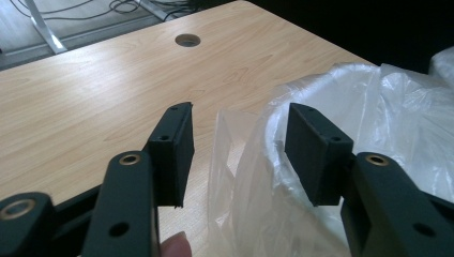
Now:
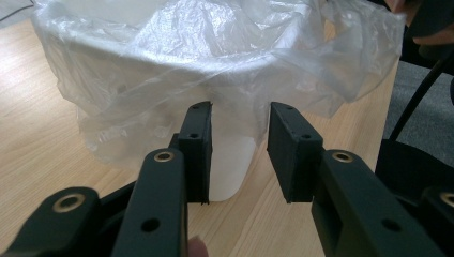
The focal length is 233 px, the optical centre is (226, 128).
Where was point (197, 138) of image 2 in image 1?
on the gripper
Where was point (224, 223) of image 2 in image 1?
out of view
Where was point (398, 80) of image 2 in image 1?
out of view
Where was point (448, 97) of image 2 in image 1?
out of view
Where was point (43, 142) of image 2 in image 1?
hidden
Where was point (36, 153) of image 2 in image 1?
hidden
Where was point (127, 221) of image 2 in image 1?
on the gripper
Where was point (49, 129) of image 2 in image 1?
hidden
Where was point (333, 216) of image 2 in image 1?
on the gripper
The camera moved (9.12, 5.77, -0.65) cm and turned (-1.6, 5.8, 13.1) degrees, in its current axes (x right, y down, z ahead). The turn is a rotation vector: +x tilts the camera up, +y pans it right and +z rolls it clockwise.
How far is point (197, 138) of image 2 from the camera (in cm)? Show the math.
Same point in image 1: it moves with the camera, so can't triangulate
Depth ~ 7.4 cm
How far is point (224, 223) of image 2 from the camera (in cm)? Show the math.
Same point in image 1: out of view, so can't triangulate
Depth ~ 20.3 cm
